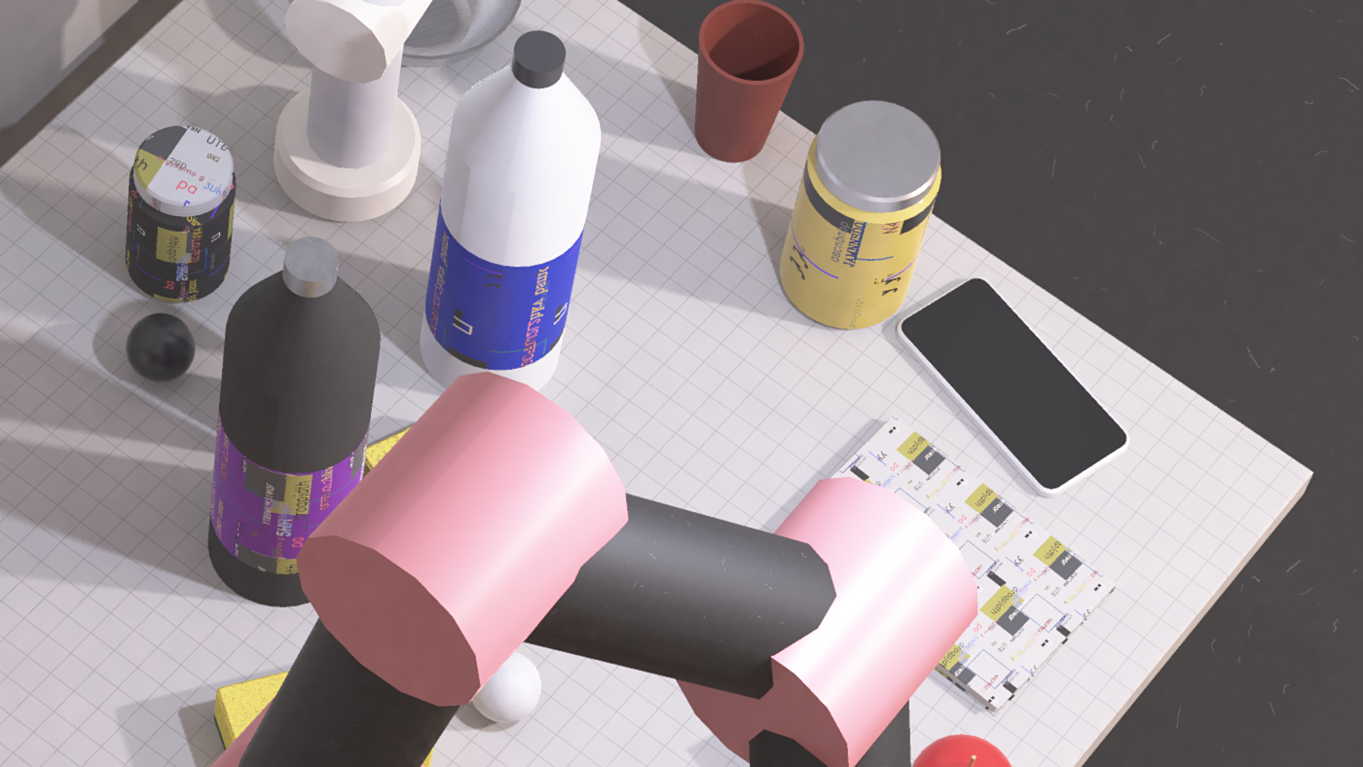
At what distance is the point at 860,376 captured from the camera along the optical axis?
2.981m

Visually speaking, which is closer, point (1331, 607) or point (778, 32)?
point (778, 32)

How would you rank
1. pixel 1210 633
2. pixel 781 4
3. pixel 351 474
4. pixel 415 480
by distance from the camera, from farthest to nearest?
1. pixel 781 4
2. pixel 1210 633
3. pixel 351 474
4. pixel 415 480

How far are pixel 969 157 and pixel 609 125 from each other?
3.170ft

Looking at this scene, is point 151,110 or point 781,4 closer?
point 151,110

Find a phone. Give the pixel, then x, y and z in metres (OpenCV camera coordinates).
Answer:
[1013,386], at (0.210, 0.002, 2.981)

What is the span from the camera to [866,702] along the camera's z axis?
2352 mm

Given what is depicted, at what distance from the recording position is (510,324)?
285.8 centimetres

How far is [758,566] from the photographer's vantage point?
2.324 m

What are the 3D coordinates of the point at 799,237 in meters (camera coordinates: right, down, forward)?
(0.074, -0.092, 2.949)

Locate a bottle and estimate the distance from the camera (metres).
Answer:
[510,220], 2.765 metres

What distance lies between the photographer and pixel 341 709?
2.353 meters

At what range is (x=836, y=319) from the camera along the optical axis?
298.4cm

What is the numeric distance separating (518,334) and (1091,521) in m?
0.382

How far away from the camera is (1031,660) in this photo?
287.3 cm

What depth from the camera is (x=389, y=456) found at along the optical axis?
2.232m

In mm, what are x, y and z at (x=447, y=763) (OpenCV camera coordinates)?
(-139, 226, 2795)

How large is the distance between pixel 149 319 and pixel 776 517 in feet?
1.329

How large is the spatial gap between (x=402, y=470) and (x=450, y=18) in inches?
36.22
